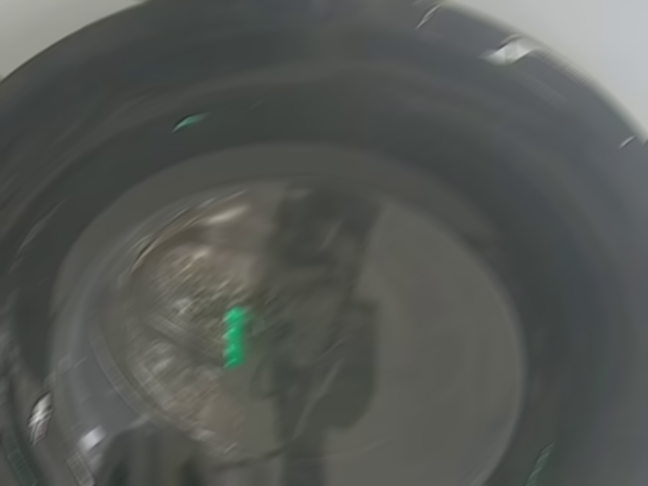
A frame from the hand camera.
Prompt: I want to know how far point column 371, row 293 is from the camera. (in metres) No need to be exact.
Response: 0.47 m.

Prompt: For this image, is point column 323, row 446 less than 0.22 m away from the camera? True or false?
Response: False.

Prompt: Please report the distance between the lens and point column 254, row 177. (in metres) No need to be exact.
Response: 0.39 m.

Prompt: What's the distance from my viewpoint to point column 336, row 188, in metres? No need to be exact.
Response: 0.42 m.

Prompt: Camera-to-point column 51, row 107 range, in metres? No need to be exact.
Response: 0.33 m.

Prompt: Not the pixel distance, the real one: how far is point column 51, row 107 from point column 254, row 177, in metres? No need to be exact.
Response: 0.11 m.

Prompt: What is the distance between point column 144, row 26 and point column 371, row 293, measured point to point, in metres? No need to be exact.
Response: 0.22 m.

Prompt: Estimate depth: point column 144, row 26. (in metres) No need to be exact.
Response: 0.32 m.

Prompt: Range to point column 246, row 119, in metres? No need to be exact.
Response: 0.36 m.

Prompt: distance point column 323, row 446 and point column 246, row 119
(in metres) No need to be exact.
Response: 0.26 m.

